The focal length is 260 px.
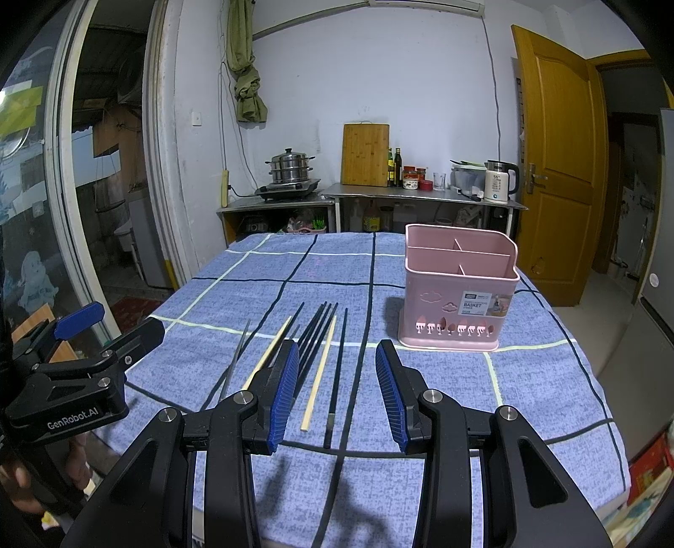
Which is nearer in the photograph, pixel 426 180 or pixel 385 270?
pixel 385 270

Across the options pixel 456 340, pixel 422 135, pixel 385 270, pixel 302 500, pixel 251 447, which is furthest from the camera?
pixel 422 135

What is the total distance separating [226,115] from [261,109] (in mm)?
290

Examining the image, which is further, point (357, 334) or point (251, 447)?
point (357, 334)

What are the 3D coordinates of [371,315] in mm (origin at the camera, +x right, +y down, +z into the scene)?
(55, 49, 392)

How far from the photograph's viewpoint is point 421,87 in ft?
4.258

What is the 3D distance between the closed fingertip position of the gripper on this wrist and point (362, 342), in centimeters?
21.8

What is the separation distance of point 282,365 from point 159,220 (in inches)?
60.28

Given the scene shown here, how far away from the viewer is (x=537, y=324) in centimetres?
32.1

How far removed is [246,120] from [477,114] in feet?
5.343

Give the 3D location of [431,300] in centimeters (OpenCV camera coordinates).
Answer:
(11.4, 2.0, 29.3)

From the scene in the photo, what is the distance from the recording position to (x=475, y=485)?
146 mm

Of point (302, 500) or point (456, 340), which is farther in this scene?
point (456, 340)

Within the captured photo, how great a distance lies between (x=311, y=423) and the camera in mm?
234

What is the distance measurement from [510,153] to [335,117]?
1.275 m

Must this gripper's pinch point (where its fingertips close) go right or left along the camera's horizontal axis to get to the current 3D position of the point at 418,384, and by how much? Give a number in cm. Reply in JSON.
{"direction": "right", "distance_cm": 2.8}

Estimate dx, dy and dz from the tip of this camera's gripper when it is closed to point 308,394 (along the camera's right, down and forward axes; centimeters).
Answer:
(-3.1, 8.6, 14.0)

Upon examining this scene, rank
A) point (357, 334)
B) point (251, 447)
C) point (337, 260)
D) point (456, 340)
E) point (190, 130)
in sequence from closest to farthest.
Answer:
point (251, 447), point (456, 340), point (357, 334), point (337, 260), point (190, 130)

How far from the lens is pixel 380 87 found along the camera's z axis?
136.0 cm

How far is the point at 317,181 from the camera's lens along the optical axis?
1581mm

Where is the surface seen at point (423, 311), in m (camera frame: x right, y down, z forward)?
(0.108, 0.034, 0.302)

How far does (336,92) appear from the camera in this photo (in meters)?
1.423

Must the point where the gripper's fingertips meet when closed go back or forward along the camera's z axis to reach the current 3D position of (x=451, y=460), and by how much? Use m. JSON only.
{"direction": "back", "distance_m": 0.080}

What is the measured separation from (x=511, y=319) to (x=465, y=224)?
139.0cm

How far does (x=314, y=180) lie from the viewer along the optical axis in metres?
1.553

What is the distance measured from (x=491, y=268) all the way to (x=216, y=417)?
341 mm

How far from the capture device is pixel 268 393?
80mm
